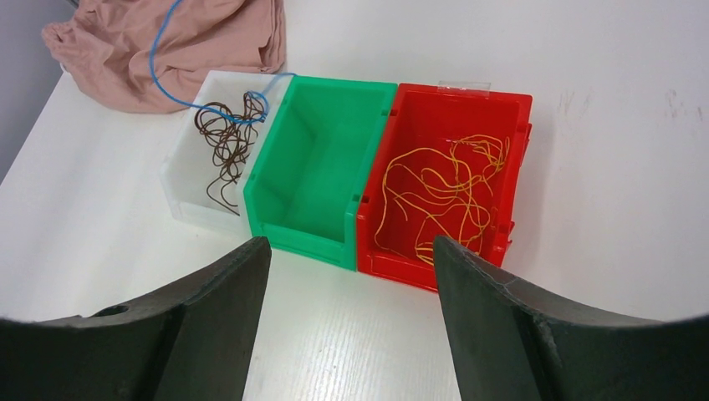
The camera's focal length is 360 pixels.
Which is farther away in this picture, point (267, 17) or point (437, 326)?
Point (267, 17).

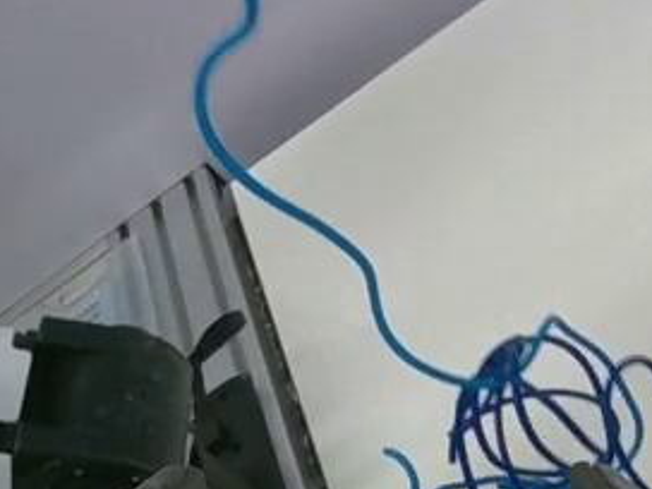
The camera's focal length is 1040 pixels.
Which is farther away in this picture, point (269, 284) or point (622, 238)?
Point (269, 284).

